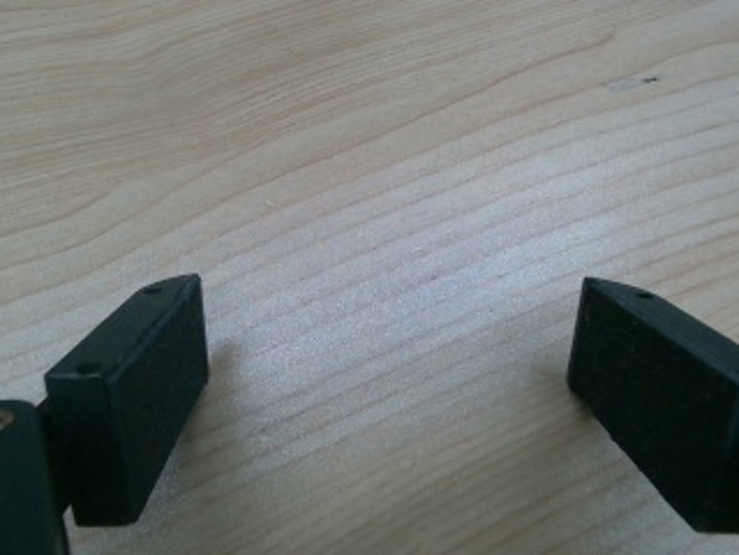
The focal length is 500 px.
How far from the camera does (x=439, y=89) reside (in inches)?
5.91

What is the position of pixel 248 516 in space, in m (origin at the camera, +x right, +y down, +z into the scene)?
(-0.024, 0.047, 0.097)

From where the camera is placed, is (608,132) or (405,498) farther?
(608,132)

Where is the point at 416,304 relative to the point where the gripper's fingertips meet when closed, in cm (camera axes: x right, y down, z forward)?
(0.8, -0.1, 0.6)

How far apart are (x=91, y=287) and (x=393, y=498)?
0.274 ft

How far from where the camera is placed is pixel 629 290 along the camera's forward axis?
0.09 metres

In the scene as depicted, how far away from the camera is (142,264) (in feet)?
0.39

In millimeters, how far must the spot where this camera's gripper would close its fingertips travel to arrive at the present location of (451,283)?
20

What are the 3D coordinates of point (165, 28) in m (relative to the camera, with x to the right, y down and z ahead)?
(-0.065, -0.079, 0.155)

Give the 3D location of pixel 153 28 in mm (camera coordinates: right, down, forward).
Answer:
(-69, -79, 155)

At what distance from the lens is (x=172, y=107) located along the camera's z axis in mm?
141

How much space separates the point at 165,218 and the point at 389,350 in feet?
0.21

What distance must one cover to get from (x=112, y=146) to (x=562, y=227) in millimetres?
122

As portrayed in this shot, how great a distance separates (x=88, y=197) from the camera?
12.6cm

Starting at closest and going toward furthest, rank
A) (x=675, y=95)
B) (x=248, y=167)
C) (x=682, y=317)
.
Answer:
1. (x=682, y=317)
2. (x=248, y=167)
3. (x=675, y=95)

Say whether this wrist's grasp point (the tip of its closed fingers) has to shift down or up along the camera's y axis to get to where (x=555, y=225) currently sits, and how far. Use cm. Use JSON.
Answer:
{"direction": "up", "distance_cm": 2.1}

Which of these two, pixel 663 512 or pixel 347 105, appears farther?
pixel 347 105

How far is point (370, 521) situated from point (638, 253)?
91 millimetres

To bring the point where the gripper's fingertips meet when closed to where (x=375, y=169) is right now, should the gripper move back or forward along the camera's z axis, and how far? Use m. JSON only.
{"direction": "forward", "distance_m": 0.022}

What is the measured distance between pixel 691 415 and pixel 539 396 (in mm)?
44

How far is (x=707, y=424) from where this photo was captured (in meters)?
0.07

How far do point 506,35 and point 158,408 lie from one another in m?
0.15

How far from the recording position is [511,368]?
114mm

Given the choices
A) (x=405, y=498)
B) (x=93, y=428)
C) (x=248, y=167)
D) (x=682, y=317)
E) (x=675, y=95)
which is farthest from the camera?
(x=675, y=95)

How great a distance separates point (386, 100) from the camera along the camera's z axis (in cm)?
14.7

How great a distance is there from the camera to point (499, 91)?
0.496ft
